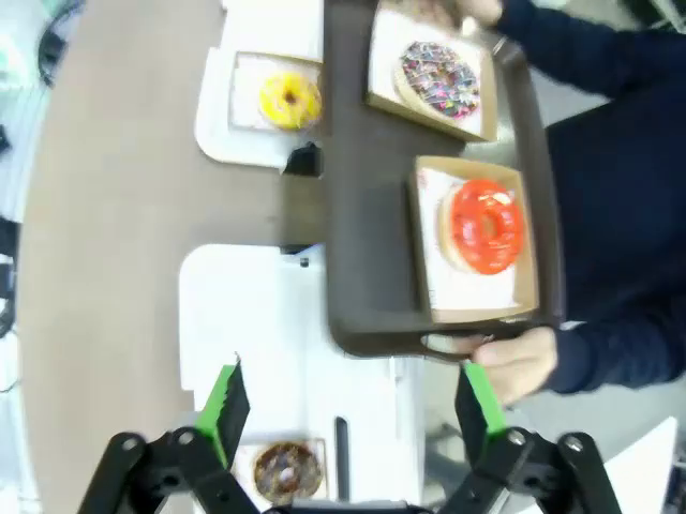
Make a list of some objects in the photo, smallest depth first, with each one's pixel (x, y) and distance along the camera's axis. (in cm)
cardboard box: [394, 29], 34.9 cm
chocolate sprinkle donut: [440, 77], 35.2 cm
cardboard box: [247, 456], 44.9 cm
chocolate sprinkle donut: [284, 472], 45.0 cm
white plastic tray: [258, 304], 49.6 cm
yellow frosted donut: [289, 100], 52.0 cm
cardboard box: [251, 71], 52.0 cm
white plastic tray: [293, 28], 55.9 cm

